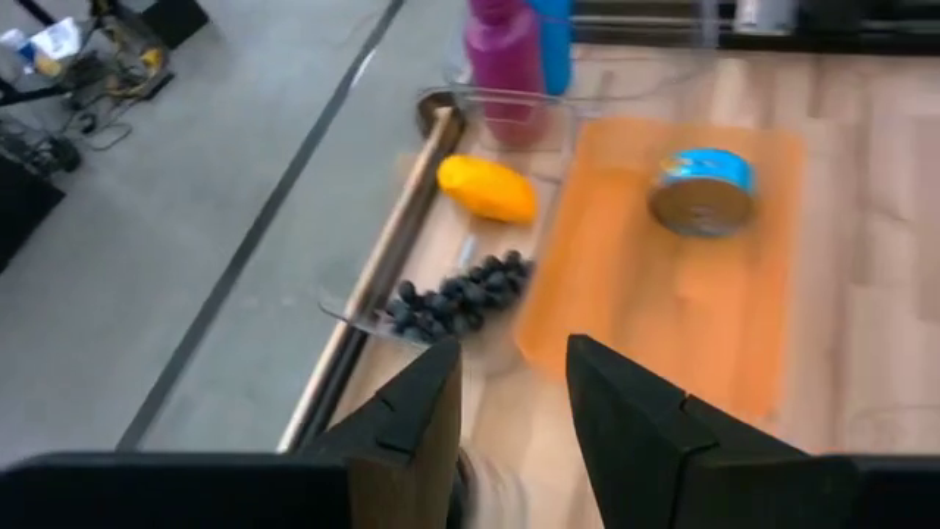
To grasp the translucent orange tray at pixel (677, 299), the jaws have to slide right.
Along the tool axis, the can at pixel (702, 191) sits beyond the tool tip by 303 mm.
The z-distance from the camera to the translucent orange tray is 429 mm.
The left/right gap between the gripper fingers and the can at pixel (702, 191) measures 182 mm to the right.
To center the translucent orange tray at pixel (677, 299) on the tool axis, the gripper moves 173 mm to the right and 116 mm down.
